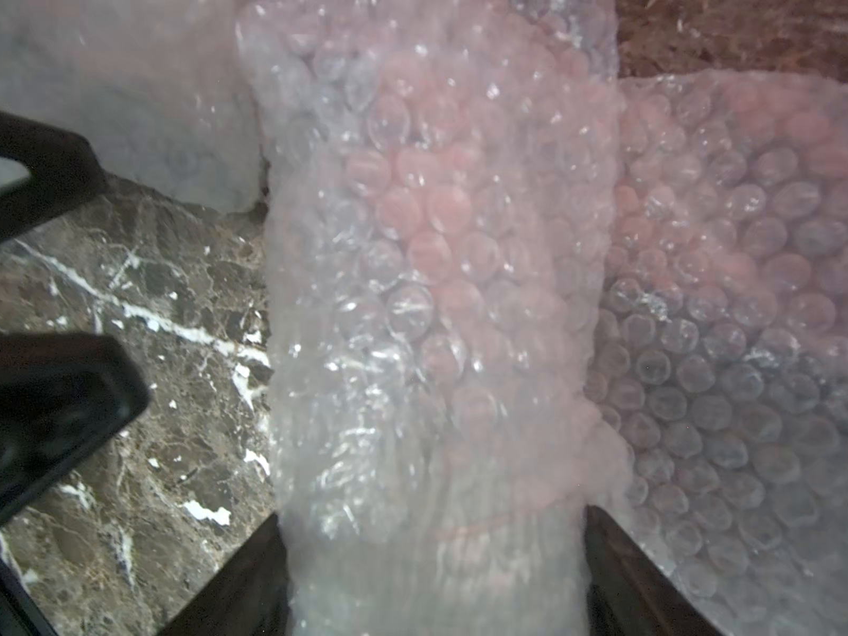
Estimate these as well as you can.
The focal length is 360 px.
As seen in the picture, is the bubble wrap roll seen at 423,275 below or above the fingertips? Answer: The bubble wrap roll seen at 423,275 appears above the fingertips in the picture.
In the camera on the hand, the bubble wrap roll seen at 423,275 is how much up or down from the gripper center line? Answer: The bubble wrap roll seen at 423,275 is 66mm up.
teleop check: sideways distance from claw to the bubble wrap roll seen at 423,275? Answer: Around 2mm left.
